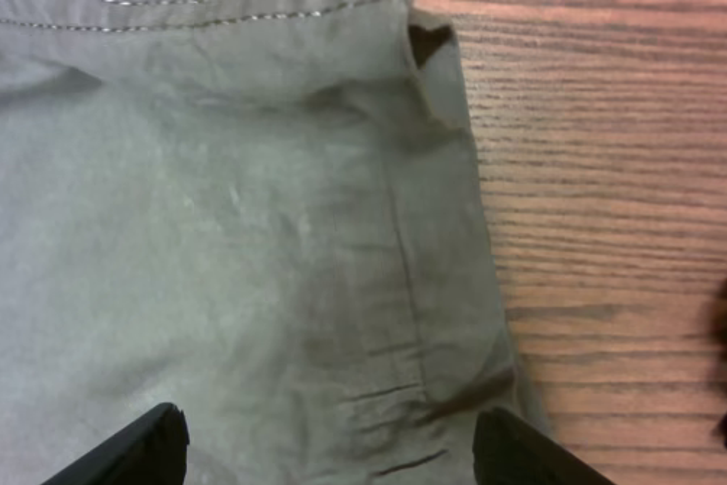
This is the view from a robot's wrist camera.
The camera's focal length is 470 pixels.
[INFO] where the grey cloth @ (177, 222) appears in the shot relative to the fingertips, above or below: above
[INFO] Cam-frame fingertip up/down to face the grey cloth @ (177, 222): up
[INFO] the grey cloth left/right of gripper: left
